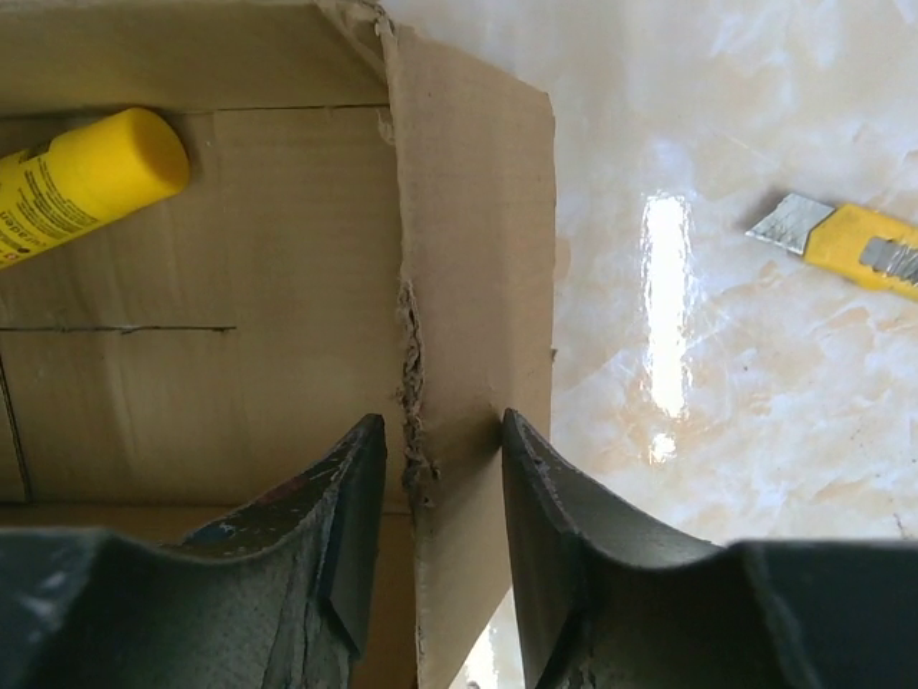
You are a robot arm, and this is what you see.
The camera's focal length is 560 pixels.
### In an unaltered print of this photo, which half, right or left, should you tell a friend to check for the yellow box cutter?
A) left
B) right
B

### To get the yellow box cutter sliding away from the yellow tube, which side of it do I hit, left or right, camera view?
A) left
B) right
A

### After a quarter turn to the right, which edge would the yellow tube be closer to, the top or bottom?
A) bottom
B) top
B

